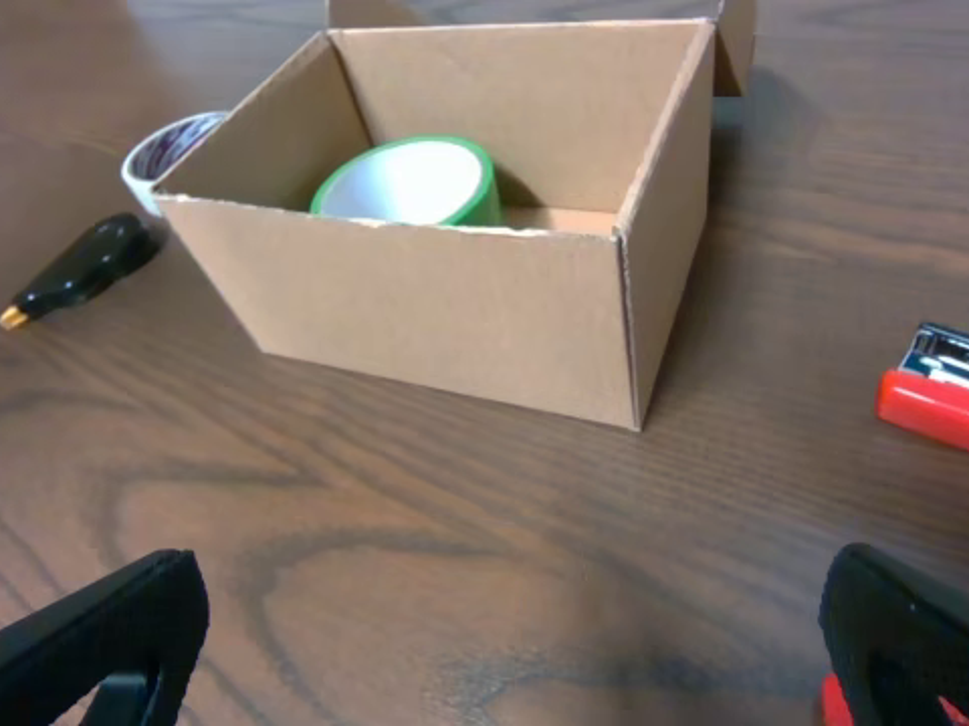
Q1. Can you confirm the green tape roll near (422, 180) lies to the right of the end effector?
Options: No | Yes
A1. No

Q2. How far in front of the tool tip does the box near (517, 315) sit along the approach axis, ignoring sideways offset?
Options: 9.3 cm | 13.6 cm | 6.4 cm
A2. 13.6 cm

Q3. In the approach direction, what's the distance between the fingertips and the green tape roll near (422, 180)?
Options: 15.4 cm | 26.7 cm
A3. 26.7 cm

